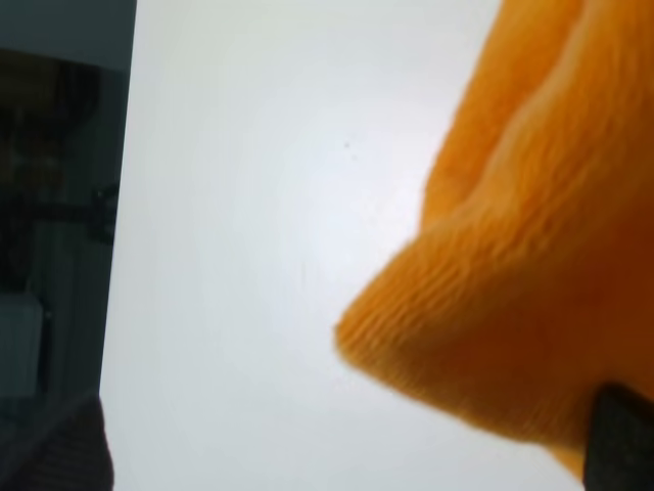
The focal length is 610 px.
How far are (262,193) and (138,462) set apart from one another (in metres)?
0.288

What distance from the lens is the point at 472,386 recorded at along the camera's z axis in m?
0.112

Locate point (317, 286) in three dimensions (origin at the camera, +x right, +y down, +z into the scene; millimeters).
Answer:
(-4, 19, 312)

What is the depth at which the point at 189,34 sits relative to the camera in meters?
0.432

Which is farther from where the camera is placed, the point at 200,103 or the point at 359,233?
the point at 200,103

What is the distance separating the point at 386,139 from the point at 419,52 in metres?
0.038

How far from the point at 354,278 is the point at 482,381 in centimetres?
17.7

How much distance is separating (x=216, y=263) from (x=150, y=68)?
0.188 m

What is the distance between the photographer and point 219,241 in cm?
39.9

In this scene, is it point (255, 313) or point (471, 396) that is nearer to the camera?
point (471, 396)

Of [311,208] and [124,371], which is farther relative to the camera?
[124,371]

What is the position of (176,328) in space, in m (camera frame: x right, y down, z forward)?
(-0.110, 0.058, 0.455)

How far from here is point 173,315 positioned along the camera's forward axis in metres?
0.461

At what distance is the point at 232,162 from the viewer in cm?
38.5

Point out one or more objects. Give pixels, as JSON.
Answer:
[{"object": "towel", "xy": [521, 246]}]

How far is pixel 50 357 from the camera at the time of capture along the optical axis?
2.451m

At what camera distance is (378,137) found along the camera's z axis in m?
0.274

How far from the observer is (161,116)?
1.556ft
